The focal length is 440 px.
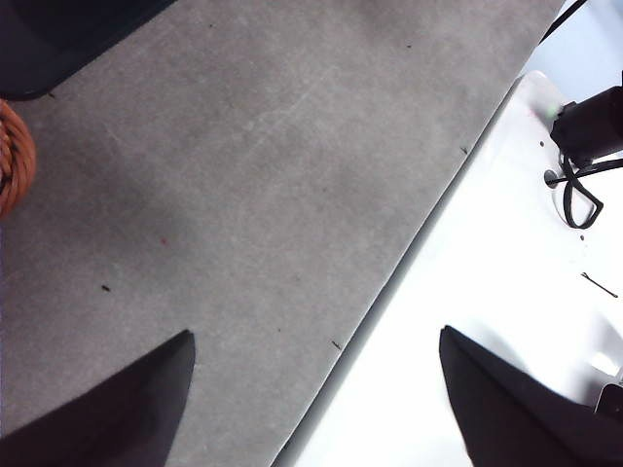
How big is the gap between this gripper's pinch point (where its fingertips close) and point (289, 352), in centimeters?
19.3

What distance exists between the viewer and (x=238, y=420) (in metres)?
0.285

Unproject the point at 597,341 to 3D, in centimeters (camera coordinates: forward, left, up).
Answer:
(43.9, -27.5, -10.6)

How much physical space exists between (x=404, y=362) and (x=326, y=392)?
0.223ft

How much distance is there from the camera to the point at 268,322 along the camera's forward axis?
305 millimetres

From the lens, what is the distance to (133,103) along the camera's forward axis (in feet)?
0.952

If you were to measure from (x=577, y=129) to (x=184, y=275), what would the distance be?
15.83 inches

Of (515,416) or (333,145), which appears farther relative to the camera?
(333,145)

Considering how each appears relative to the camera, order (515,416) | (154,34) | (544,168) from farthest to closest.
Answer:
(544,168) > (154,34) > (515,416)

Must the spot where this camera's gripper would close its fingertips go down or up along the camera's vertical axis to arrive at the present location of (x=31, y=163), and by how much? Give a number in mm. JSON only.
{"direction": "up", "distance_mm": 63}

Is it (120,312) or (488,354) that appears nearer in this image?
(488,354)

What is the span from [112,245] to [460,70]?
348 millimetres

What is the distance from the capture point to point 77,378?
0.252 metres

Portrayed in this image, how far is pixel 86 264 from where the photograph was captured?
0.863 ft

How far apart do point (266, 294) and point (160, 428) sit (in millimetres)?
207

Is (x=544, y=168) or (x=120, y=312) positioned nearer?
(x=120, y=312)

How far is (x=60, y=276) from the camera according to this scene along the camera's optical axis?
0.841 feet

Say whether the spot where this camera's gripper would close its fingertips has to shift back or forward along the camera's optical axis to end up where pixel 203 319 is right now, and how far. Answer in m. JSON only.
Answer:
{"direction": "forward", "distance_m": 0.164}

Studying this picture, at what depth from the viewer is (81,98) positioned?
0.277m

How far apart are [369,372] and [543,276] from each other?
0.687 ft

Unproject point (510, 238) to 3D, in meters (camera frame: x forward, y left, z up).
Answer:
(0.414, -0.179, -0.004)

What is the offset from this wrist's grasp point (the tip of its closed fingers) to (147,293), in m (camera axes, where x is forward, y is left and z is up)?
(0.152, 0.107, -0.007)

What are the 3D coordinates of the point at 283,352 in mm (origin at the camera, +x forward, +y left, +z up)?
(306, 24, -82)

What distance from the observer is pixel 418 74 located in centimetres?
40.4

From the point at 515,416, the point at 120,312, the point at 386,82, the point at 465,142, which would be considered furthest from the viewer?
the point at 465,142

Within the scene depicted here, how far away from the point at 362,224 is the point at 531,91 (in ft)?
0.861

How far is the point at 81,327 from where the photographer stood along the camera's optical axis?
0.842ft
